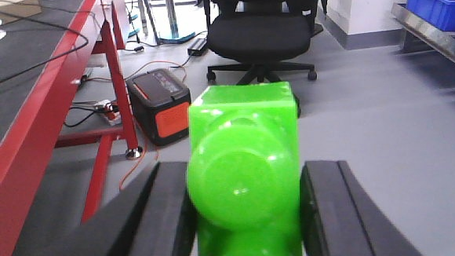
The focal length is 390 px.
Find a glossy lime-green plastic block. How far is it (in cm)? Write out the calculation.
Pixel: (243, 175)
Opposite edges: (187, 184), (299, 181)
Span in the image = sqrt((299 - 187)**2 + (184 - 181)**2) = 112 px
True span ~ 2.8 cm
Distance = focal length * true span / span in the image = 390 * 2.8 / 112 = 9.8 cm
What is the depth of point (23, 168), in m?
0.666
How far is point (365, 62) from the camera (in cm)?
236.6
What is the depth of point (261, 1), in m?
2.076
